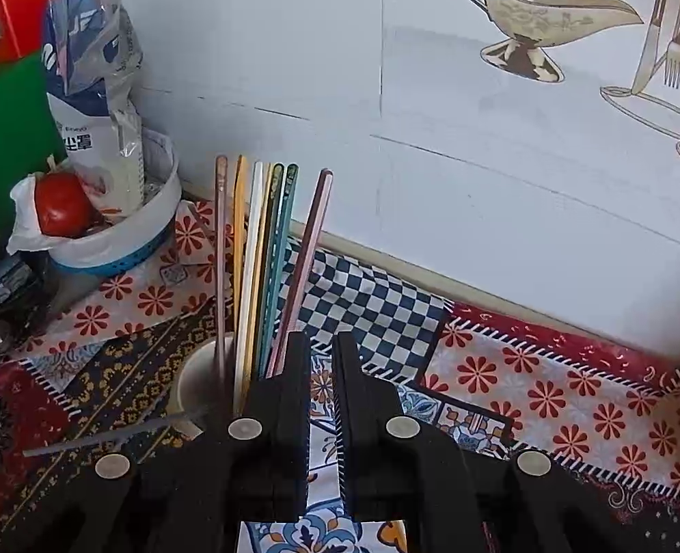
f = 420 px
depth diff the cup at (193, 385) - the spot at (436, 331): -12 centimeters
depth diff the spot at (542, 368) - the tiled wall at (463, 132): 9 centimeters
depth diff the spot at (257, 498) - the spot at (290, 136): -30 centimeters
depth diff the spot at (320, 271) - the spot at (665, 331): 16 centimeters
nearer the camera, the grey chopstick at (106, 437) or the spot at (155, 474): the spot at (155, 474)
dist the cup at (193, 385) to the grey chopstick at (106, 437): 13 centimeters
